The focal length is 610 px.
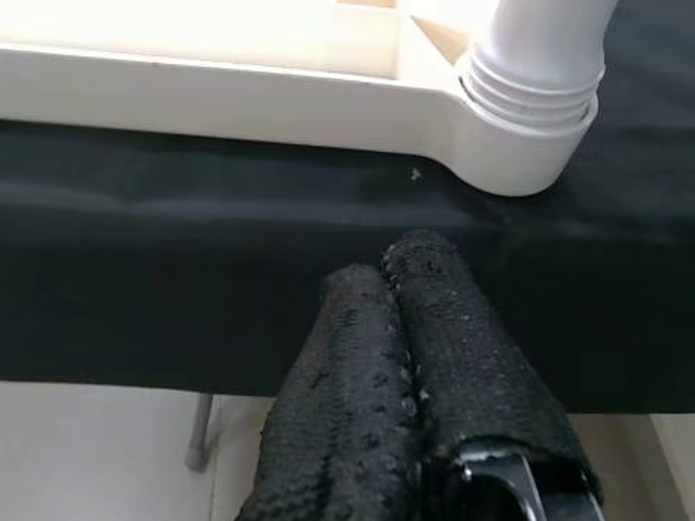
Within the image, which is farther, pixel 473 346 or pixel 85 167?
pixel 85 167

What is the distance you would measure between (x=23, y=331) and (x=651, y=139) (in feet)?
1.015

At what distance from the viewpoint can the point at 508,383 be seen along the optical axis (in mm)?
63

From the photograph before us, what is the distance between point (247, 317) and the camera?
0.276 metres

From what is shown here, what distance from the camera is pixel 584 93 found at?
23.4 cm

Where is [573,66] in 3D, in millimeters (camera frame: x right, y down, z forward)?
(86, -74, 227)

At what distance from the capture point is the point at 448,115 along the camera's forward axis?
0.250 m

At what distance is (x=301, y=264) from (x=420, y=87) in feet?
0.287

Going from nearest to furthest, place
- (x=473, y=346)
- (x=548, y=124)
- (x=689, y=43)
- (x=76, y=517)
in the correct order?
(x=473, y=346) → (x=548, y=124) → (x=689, y=43) → (x=76, y=517)

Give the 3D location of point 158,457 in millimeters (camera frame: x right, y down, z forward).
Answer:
(-263, 274, 859)

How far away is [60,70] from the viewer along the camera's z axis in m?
0.242

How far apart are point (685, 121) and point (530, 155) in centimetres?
10.8

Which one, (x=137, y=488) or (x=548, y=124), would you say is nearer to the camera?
(x=548, y=124)

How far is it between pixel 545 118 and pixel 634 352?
130 mm

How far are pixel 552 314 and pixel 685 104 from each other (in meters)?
0.133

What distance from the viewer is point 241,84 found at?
24.4cm

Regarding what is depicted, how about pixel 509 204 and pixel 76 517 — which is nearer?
pixel 509 204

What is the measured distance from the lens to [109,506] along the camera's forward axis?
0.821 meters

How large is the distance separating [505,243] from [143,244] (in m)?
0.147

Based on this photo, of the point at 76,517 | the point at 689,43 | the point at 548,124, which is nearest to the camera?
the point at 548,124

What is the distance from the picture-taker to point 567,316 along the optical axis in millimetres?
273

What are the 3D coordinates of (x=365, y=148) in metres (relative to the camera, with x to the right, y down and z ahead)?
(0.008, -0.050, 0.268)

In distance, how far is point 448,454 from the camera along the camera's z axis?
2.29 inches
